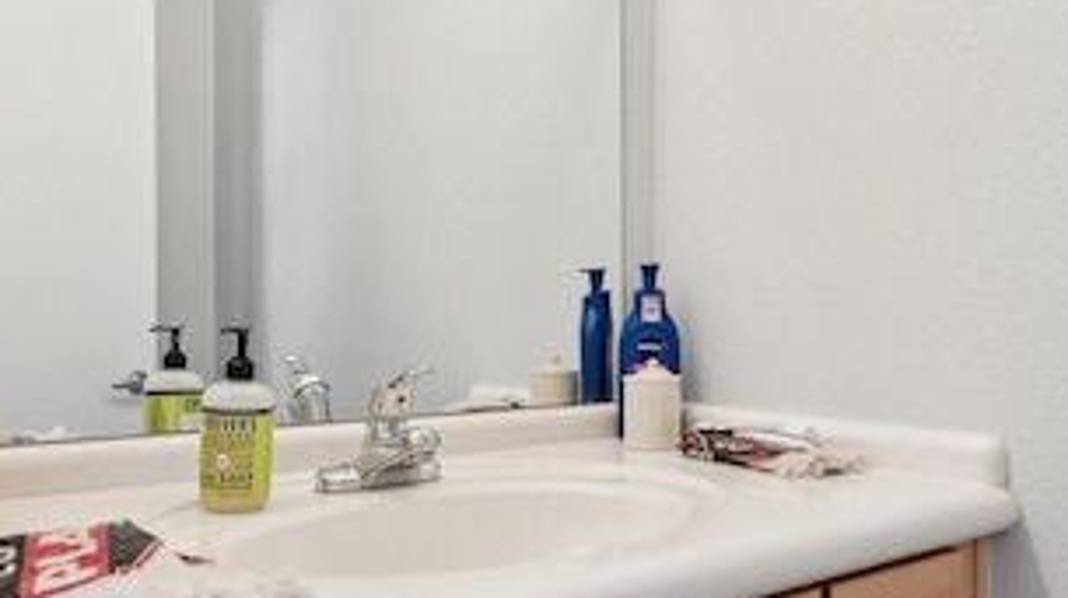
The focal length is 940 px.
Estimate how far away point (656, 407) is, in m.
1.242
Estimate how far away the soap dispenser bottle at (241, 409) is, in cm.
86.6
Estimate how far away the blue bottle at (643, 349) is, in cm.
129.5
